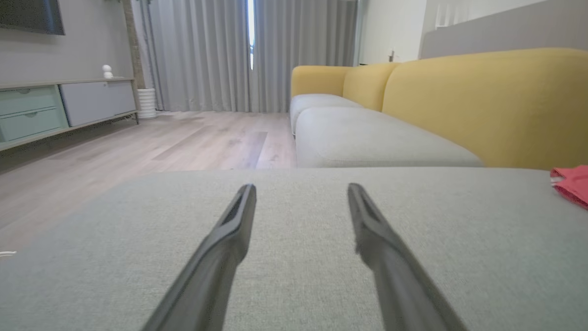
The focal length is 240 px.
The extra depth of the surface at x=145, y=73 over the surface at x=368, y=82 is 143 cm.
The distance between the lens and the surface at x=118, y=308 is 19 cm.
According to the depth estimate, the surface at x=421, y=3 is 173 cm from the camera.
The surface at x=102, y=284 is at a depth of 21 cm.
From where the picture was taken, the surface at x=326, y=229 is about 29 cm away.
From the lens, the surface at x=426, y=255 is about 25 cm away.
